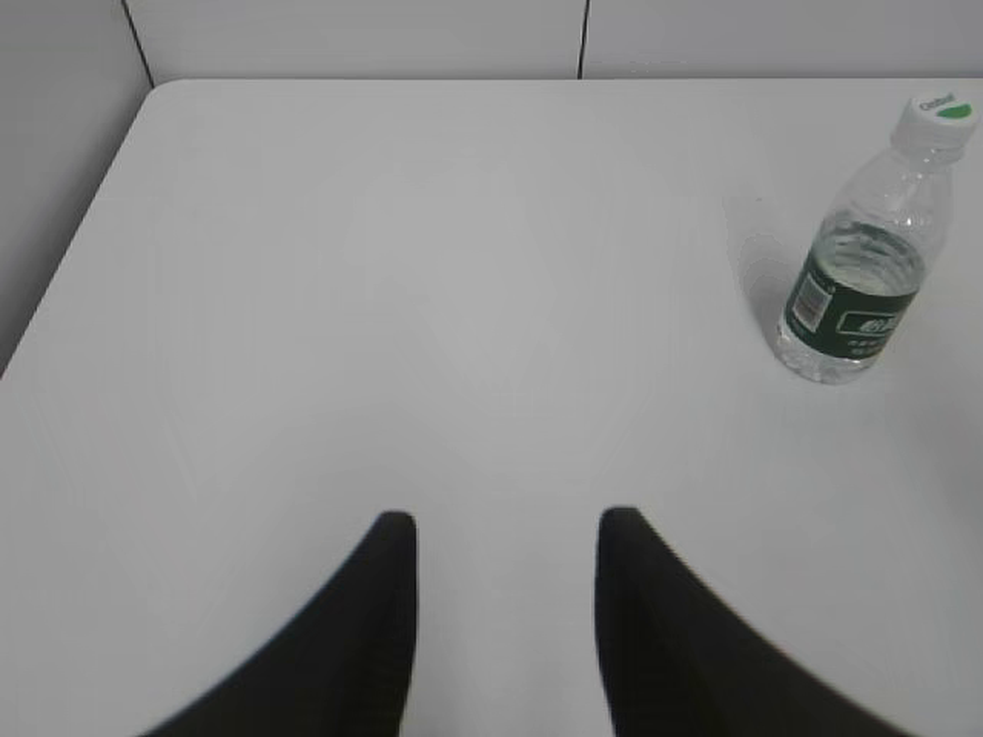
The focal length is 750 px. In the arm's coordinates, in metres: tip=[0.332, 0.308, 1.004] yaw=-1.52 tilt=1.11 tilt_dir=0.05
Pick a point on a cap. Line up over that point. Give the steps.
Cap: pixel (939, 115)
Spot straight below the gripper: below the picture
Error right in the picture ≈ 0.201 m
Error up in the picture ≈ 0.259 m
Picture right, in the arm's axes = (cos(yaw), sin(yaw)) = (cos(-1.52), sin(-1.52)) = (0.051, -0.999)
Picture up, in the arm's axes = (-sin(yaw), cos(yaw)) = (0.999, 0.051)
Move = error right × picture right + error up × picture up = 0.201 × (0.051, -0.999) + 0.259 × (0.999, 0.051) = (0.269, -0.188) m
New position = tip + move = (0.332, 0.308) + (0.269, -0.188) = (0.601, 0.120) m
Length of the move = √(0.269² + (-0.188)²) = 0.328 m
Already lined up (within 0.02 m)? 0.328 ≥ 0.02, so no
